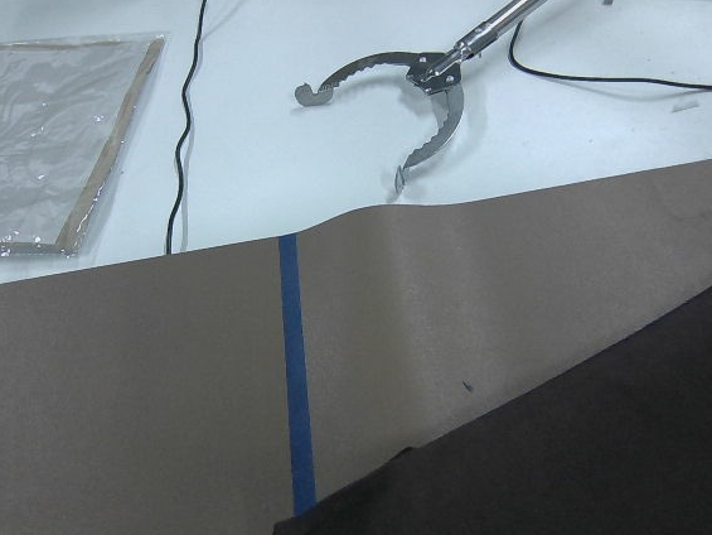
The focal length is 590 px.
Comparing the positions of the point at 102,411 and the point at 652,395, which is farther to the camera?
the point at 102,411

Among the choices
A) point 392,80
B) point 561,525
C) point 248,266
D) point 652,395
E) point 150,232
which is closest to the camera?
point 561,525

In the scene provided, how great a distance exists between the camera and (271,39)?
599 mm

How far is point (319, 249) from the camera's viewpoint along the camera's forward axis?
319 mm

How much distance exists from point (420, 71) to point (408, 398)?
0.338 meters

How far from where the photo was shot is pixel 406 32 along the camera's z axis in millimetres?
578

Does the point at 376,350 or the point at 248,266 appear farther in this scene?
the point at 248,266

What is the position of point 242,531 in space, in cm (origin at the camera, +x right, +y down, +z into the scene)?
(-4.8, 11.1, 24.8)

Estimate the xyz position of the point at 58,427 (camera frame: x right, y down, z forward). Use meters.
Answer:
(-0.145, 0.078, 0.285)

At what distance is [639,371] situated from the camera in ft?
0.849

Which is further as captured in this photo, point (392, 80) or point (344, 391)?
point (392, 80)

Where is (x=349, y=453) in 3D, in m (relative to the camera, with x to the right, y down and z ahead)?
(-0.003, 0.082, 0.260)

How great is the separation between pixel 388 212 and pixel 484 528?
0.165 meters

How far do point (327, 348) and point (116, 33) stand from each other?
1.723 feet

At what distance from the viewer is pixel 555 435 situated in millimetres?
247

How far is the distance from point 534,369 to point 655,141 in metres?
0.287

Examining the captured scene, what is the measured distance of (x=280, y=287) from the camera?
0.310 meters

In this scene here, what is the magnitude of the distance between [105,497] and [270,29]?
0.493m

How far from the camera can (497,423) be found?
0.253m

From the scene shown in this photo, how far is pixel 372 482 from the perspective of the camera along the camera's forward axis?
23.6 centimetres

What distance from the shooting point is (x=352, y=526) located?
8.92 inches

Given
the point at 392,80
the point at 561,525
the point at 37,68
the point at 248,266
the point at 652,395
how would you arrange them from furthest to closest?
the point at 37,68
the point at 392,80
the point at 248,266
the point at 652,395
the point at 561,525

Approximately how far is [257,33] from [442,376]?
46.9 centimetres
